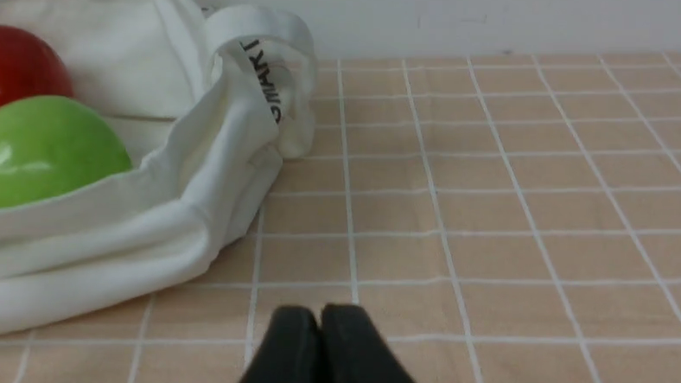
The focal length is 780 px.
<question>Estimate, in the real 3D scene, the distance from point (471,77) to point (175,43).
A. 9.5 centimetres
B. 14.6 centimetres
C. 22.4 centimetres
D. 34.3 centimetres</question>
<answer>C. 22.4 centimetres</answer>
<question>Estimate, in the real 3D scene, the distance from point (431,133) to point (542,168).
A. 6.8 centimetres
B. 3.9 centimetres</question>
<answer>A. 6.8 centimetres</answer>
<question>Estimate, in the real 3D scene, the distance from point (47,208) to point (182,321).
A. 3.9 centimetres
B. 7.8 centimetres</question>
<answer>B. 7.8 centimetres</answer>
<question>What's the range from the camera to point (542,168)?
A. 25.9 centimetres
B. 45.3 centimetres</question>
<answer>B. 45.3 centimetres</answer>
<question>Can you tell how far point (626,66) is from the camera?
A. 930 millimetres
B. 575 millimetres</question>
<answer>B. 575 millimetres</answer>
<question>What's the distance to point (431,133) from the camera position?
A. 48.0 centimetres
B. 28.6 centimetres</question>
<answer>A. 48.0 centimetres</answer>
